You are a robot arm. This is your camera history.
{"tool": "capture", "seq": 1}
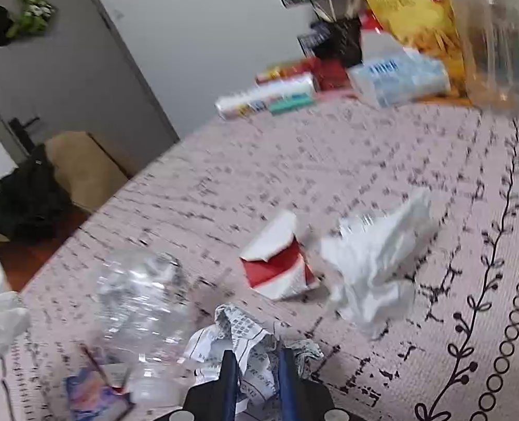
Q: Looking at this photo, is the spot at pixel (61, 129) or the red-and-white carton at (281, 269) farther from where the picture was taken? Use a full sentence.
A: Of the pair the spot at pixel (61, 129) and the red-and-white carton at (281, 269), the one farther out is the spot at pixel (61, 129).
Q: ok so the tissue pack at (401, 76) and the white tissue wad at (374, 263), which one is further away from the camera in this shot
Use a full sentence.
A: Measured from the camera, the farther of the tissue pack at (401, 76) and the white tissue wad at (374, 263) is the tissue pack.
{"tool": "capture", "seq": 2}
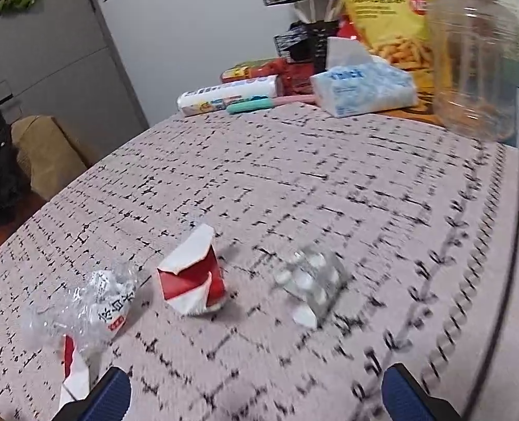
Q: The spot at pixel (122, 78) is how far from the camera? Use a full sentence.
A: The camera sees the spot at pixel (122, 78) at a depth of 171 centimeters.
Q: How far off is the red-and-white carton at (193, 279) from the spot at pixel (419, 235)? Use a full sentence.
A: The distance of the spot at pixel (419, 235) from the red-and-white carton at (193, 279) is about 18 centimeters.
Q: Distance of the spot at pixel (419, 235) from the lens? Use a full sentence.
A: From the viewpoint of this photo, the spot at pixel (419, 235) is 22 centimeters away.
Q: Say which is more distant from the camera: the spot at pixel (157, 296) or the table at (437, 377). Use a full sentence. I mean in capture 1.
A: Checking the spot at pixel (157, 296) against the table at (437, 377), the farther from the camera turns out to be the spot at pixel (157, 296).
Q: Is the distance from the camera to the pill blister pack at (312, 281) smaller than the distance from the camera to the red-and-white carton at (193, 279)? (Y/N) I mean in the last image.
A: Y
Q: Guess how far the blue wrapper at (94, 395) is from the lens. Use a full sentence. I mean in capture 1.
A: The distance from the camera to the blue wrapper at (94, 395) is 19 centimeters.
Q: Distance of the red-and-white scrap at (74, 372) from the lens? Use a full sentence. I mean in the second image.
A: The distance from the camera to the red-and-white scrap at (74, 372) is 18 centimeters.
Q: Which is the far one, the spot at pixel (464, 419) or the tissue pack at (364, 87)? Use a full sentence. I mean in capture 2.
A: Of the spot at pixel (464, 419) and the tissue pack at (364, 87), the one farther from the camera is the tissue pack at (364, 87).
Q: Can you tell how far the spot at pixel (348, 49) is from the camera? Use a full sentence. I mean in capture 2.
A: Looking through the camera, the spot at pixel (348, 49) is about 41 centimeters away.
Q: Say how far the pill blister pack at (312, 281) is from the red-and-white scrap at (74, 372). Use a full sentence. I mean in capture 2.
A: The pill blister pack at (312, 281) and the red-and-white scrap at (74, 372) are 18 centimeters apart.
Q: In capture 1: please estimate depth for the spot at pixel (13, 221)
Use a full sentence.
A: The estimated depth of the spot at pixel (13, 221) from the camera is 62 centimeters.
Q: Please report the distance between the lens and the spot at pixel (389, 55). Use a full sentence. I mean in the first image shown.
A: The distance between the lens and the spot at pixel (389, 55) is 42 centimeters.
